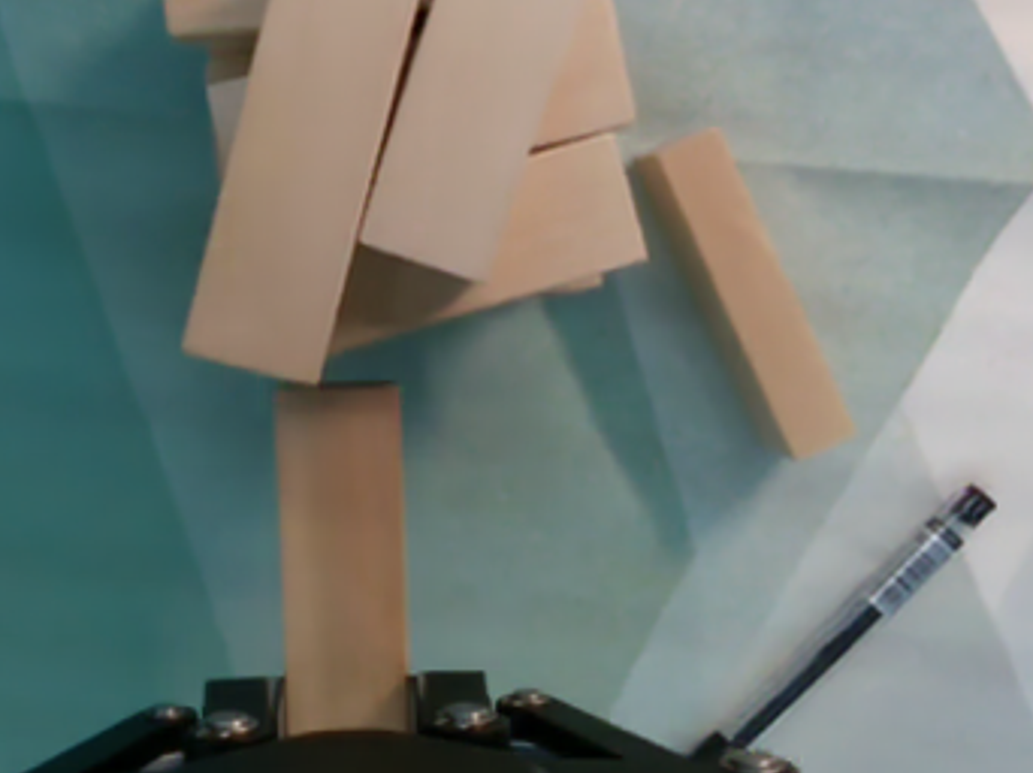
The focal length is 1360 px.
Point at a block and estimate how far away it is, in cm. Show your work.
Pixel: (690, 176)
Edges: (675, 146), (816, 450)
Apparent span = √((816 - 675)² + (450 - 146)²) = 335 px
Actual span ≈ 7.4 cm
Distance from the camera = focal length · actual span / apparent span = 1360 · 7.4 / 335 = 30.0 cm
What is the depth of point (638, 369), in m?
0.326
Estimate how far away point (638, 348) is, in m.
0.326
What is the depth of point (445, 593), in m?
0.331
